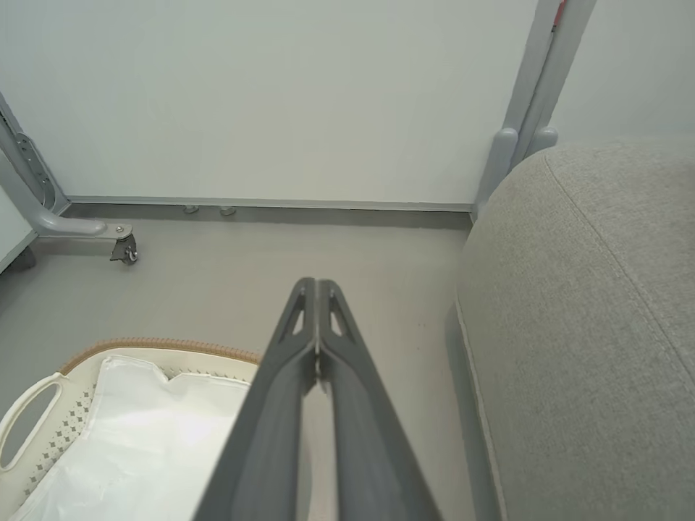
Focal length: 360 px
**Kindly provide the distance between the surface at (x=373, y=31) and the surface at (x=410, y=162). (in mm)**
236

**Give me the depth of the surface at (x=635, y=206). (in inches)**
11.8

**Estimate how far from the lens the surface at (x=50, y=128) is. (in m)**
0.650

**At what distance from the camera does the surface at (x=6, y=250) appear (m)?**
0.605

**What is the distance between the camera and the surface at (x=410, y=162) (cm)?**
69.7

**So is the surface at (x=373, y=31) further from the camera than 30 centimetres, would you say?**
Yes.

